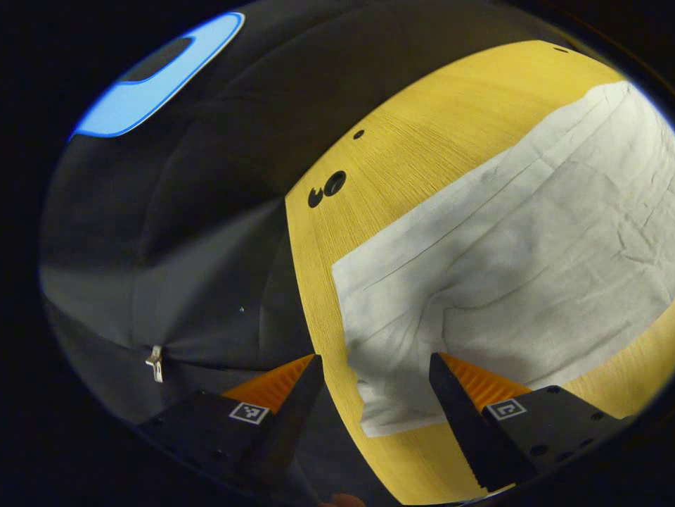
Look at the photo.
Which of the yellow wooden table at <430, 134> and the spot at <332, 118> is at the greater distance from the camera?
=> the spot at <332, 118>
Which of the spot at <191, 236> and the spot at <365, 93> is at the greater distance from the camera?
=> the spot at <191, 236>
Which of the spot at <449, 282> and the spot at <327, 96> is at the greater distance from the camera?
=> the spot at <327, 96>
distance from camera to the spot at <417, 101>? No need to be exact.
=> approx. 31 centimeters
Distance of the spot at <297, 215> from the lens? No need to be exact.
=> approx. 44 centimeters
need distance the yellow wooden table at <430, 134> to the spot at <365, 93>
No need to be exact.
=> approx. 21 centimeters
